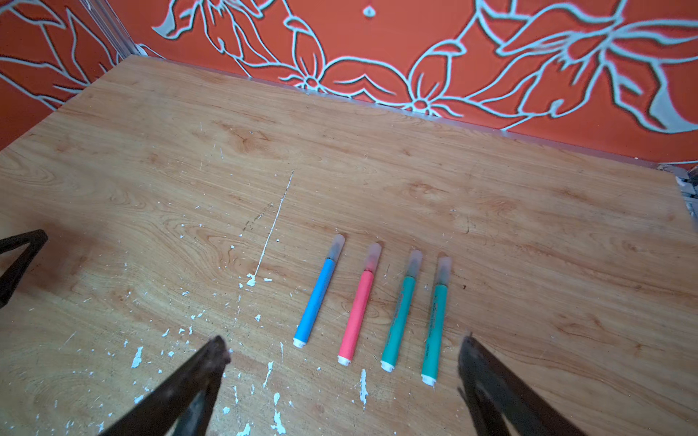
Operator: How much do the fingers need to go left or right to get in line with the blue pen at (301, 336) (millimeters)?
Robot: Left by 41 mm.
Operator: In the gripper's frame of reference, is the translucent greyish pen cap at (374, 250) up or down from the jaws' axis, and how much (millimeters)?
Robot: Down by 100 mm.
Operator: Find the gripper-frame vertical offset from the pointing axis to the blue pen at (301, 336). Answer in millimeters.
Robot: Down by 152 mm.
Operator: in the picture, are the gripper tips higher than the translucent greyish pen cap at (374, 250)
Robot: No.
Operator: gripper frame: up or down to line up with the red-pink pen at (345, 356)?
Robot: Down.
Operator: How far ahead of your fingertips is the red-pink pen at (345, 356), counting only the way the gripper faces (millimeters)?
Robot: 105 mm.
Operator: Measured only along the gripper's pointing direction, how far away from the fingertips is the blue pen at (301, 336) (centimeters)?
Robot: 12.2 cm.
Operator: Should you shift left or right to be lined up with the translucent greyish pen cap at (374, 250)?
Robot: Right.
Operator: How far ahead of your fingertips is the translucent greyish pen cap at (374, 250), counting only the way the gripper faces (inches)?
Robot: 8.0 in.
